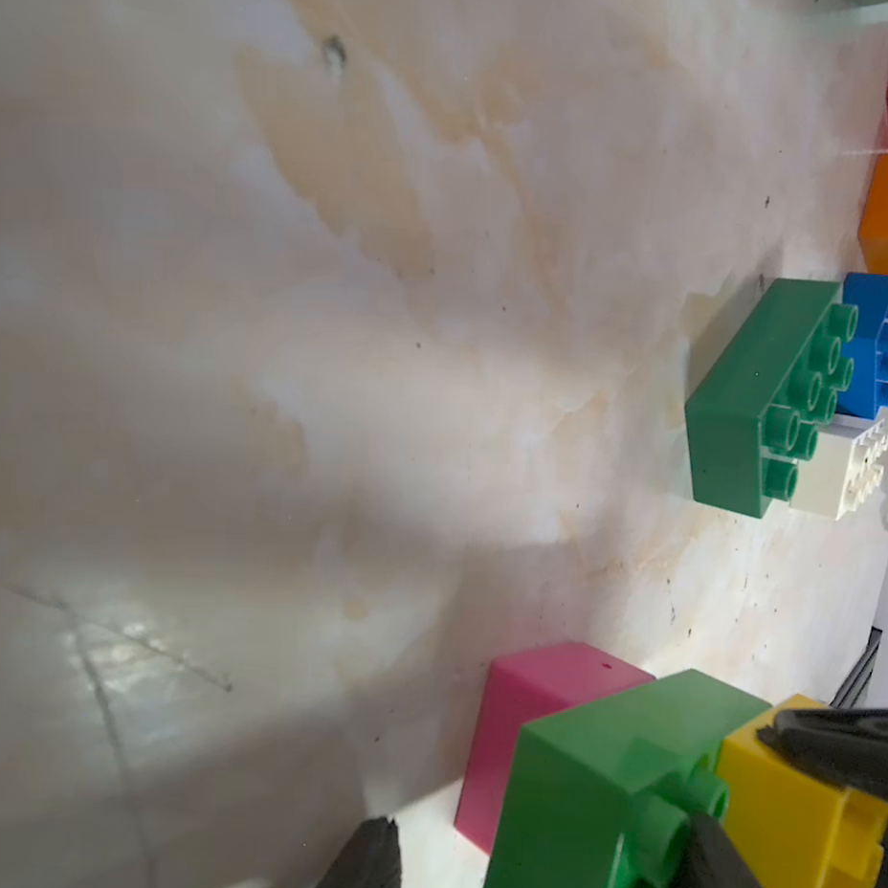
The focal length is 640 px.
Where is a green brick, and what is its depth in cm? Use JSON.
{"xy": [613, 763], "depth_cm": 8.8}
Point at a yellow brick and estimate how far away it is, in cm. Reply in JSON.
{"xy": [805, 831], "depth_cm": 9.4}
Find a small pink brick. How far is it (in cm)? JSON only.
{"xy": [550, 678], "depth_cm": 11.2}
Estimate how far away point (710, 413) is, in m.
0.154
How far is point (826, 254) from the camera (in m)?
0.225
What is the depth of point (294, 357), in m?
0.068
